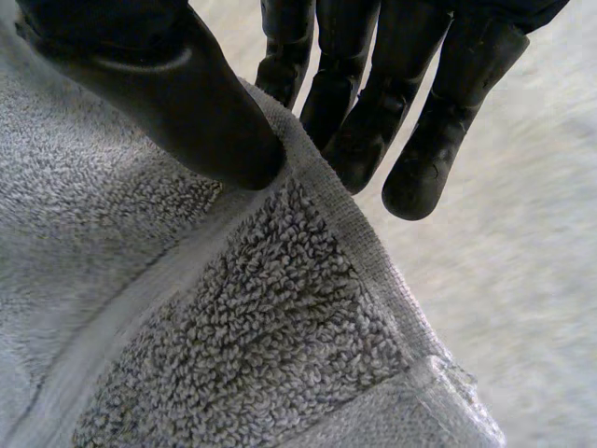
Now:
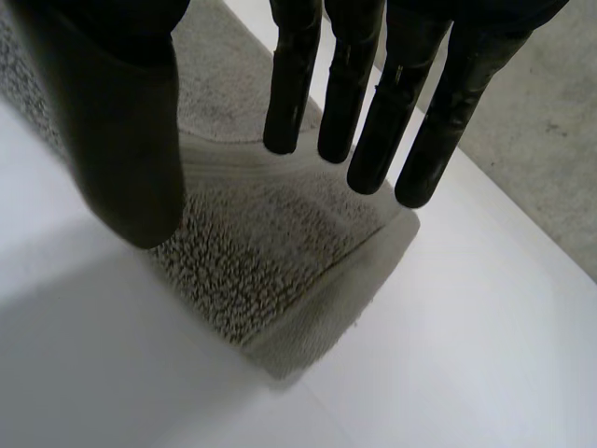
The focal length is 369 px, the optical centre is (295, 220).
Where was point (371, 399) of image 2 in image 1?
out of view
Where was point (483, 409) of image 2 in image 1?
out of view
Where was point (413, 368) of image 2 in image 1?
out of view
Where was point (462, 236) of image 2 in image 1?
out of view
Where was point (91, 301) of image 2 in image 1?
out of view
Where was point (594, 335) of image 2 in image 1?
out of view
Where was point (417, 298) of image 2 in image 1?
out of view
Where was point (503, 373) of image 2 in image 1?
out of view
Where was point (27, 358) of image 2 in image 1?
out of view
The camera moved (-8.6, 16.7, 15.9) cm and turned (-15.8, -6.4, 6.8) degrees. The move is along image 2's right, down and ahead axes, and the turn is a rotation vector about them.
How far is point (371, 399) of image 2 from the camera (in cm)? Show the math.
In image 1: out of view, so can't triangulate
Depth ~ 24.4 cm
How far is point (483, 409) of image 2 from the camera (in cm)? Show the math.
In image 1: out of view, so can't triangulate
Depth ~ 29.1 cm
